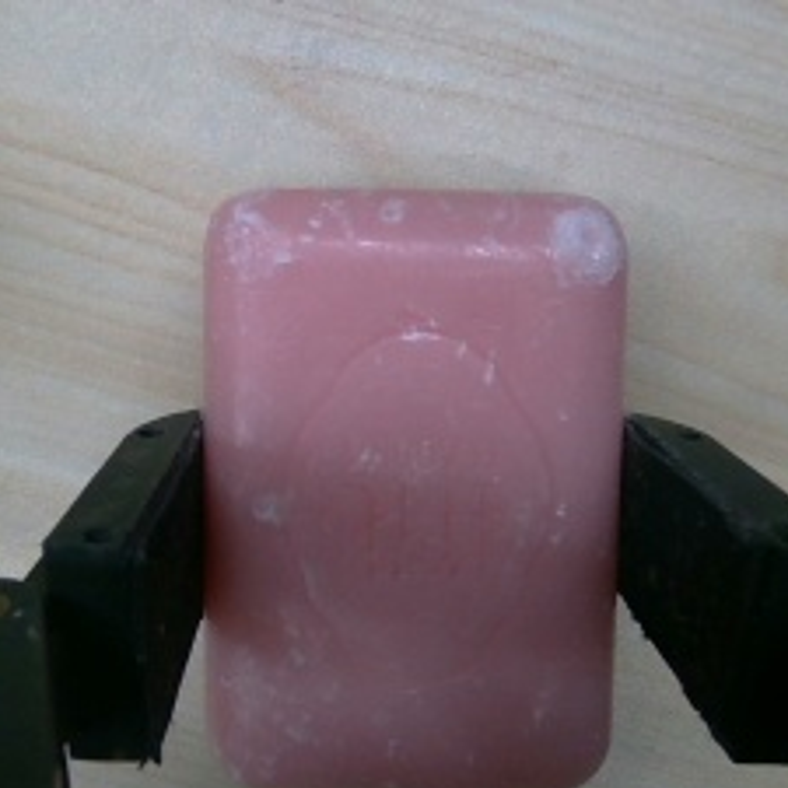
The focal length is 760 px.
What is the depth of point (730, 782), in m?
0.12
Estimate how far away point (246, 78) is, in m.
0.12
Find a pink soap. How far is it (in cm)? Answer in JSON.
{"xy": [415, 309], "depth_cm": 7.9}
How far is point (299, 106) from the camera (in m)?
0.12
